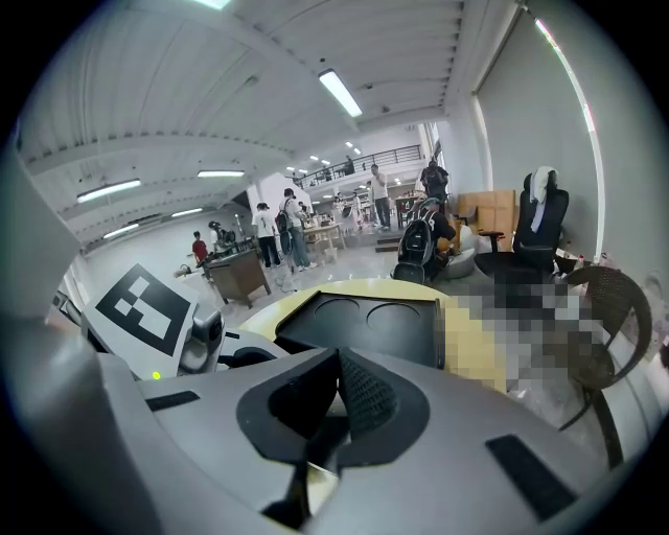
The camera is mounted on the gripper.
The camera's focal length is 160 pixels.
### Could you estimate how far the spot at pixel <269, 200> is from the camera?
A: 111 centimetres
B: 447 centimetres
C: 281 centimetres
D: 177 centimetres
B

### The spot at pixel <269, 200> is how far from the spot at pixel <278, 135>?
A: 129 centimetres
B: 214 centimetres
C: 77 centimetres
D: 46 centimetres
B

### what depth is the spot at pixel <459, 202> at
A: 554 centimetres
B: 1156 centimetres
C: 2414 centimetres
D: 265 centimetres
D

### Where along the depth axis is the spot at pixel <264, 163>, counting from the camera?
A: 365 centimetres
B: 721 centimetres
C: 1427 centimetres
D: 184 centimetres
A

### what is distance of the spot at pixel <474, 208> to the camera
A: 389 centimetres
B: 754 centimetres
C: 103 centimetres
D: 200 centimetres
D

### which one is more distant the spot at pixel <278, 135> or the spot at pixel <465, 229>
A: the spot at pixel <278, 135>
B: the spot at pixel <465, 229>
A

### How far does the camera sit from the spot at pixel <243, 294>?
A: 46 centimetres
B: 97 centimetres
C: 206 centimetres
C

